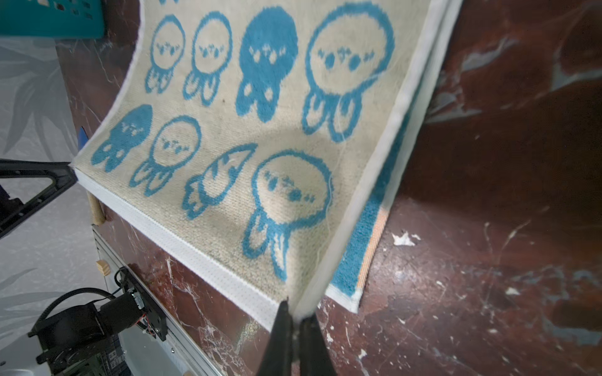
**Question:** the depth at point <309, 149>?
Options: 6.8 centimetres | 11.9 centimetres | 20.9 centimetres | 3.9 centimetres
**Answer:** 11.9 centimetres

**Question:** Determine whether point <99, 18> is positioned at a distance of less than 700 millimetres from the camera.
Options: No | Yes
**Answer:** Yes

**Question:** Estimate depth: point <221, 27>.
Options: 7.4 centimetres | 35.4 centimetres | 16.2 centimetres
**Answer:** 16.2 centimetres

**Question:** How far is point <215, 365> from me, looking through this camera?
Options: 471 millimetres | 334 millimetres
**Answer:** 334 millimetres

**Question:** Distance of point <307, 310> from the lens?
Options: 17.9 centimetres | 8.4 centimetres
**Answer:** 8.4 centimetres

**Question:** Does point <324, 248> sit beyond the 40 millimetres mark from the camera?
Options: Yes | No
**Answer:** Yes

